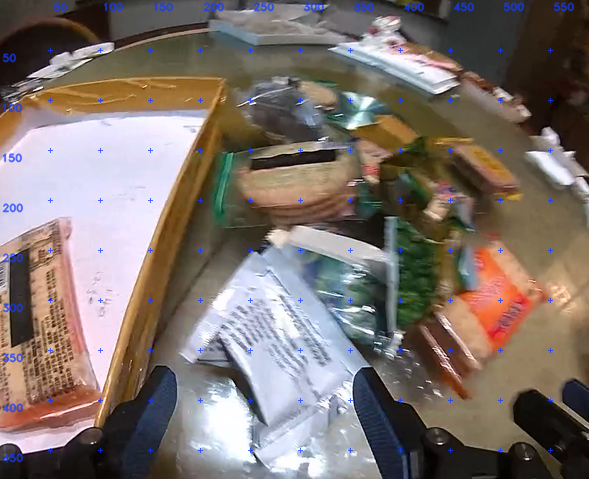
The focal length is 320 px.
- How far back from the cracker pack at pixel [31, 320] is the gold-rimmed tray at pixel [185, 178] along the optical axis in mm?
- Close to 59mm.
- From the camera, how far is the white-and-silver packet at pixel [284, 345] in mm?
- The white-and-silver packet at pixel [284, 345] sits about 136mm away.
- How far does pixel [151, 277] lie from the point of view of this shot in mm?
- The camera is 127mm from pixel [151, 277].
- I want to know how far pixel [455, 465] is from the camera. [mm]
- Pixel [455, 465] sits about 56mm away.
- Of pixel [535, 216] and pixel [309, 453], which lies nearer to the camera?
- It looks like pixel [309, 453] is nearer.
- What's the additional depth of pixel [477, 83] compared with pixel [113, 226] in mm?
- Roughly 476mm.
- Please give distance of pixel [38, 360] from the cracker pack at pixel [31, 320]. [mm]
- Straight line: 22mm.
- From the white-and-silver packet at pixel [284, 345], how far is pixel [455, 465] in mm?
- Around 92mm.
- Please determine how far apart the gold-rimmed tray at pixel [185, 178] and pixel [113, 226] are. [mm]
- Straight line: 59mm.
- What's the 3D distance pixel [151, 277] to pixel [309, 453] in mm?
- I get 122mm.
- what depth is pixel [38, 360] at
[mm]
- That's 98mm.
